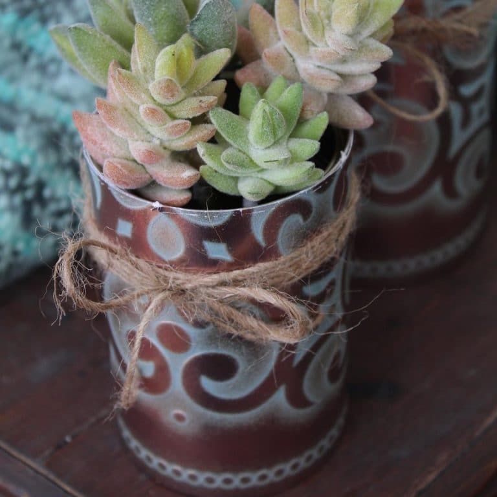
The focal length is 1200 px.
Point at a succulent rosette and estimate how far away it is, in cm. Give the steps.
Location: (155, 117)
Edge pixels: (128, 188), (186, 34)
Size in pixels = √((186 - 128)² + (188 - 34)²) = 165 px
Actual size ≈ 4.4 cm
Depth = focal length × actual size / size in pixels = 1200 × 4.4 / 165 = 32.0 cm
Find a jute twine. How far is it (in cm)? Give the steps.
Location: (201, 287)
Edge pixels: (54, 294), (341, 250)
Size in pixels = √((341 - 54)² + (294 - 250)²) = 290 px
Actual size ≈ 8.2 cm
Depth = focal length × actual size / size in pixels = 1200 × 8.2 / 290 = 33.9 cm
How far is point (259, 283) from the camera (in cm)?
33.4
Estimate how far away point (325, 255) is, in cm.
34.7
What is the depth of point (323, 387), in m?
0.38
